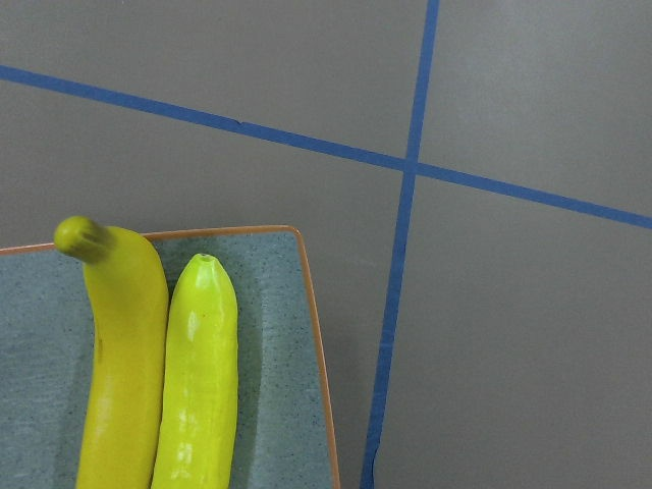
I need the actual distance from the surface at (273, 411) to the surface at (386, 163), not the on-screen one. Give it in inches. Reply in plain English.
I get 7.8 in.
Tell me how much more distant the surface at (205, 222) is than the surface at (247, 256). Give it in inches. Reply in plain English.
2.2 in behind.
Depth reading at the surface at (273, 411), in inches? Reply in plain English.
10.7 in from the camera.
